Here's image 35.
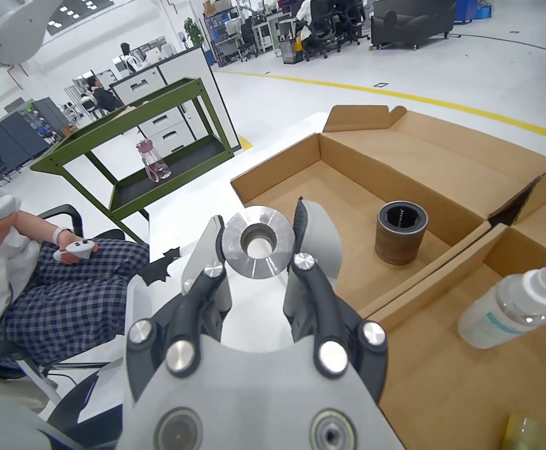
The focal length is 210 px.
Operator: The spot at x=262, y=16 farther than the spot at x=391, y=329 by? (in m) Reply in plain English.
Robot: The spot at x=262, y=16 is farther by 4.24 m.
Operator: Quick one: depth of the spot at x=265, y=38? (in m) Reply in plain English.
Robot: Its depth is about 4.95 m.
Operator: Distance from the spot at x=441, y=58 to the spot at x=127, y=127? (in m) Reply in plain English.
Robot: 3.34 m or so.
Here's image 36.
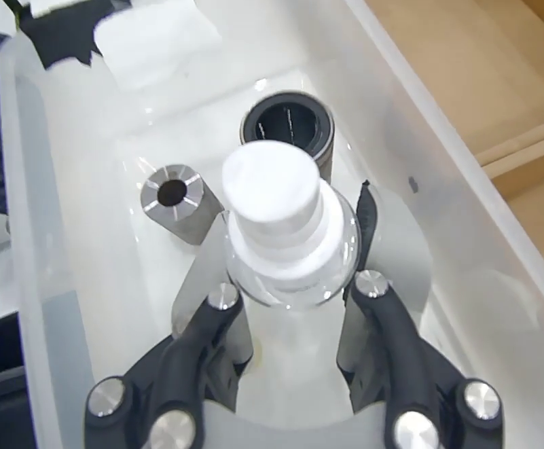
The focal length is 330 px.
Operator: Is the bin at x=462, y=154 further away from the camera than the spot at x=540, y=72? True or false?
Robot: False
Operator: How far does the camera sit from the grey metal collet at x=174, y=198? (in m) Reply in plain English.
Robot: Roughly 0.20 m from the viewpoint.
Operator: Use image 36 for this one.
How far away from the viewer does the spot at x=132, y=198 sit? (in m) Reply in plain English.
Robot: Somewhere near 0.26 m.
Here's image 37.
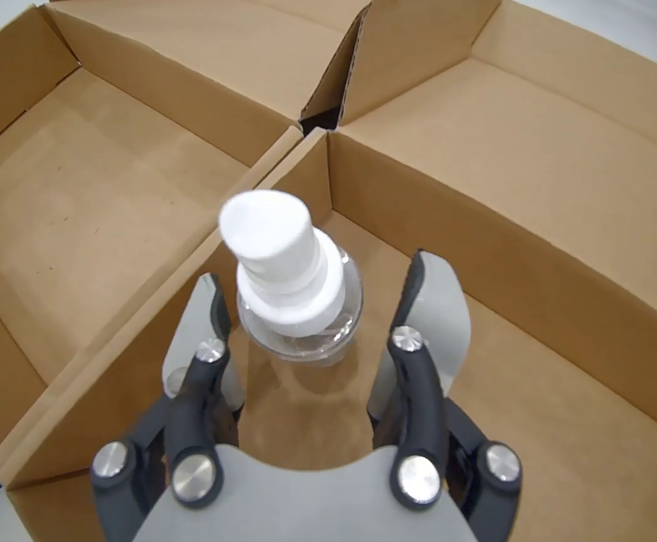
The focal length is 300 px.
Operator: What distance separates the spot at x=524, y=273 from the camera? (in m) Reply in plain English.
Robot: 0.14 m or so.
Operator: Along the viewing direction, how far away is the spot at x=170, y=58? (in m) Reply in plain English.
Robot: It's 0.18 m away.
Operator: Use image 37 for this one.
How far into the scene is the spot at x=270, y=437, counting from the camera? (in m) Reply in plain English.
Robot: 0.16 m, roughly.
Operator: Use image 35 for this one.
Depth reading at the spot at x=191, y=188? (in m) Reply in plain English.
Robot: The camera is 0.58 m from the spot at x=191, y=188.
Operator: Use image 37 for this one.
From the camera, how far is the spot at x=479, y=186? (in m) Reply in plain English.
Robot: Its depth is about 0.14 m.
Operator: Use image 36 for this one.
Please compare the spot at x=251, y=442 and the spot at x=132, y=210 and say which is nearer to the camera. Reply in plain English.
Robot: The spot at x=251, y=442 is nearer.
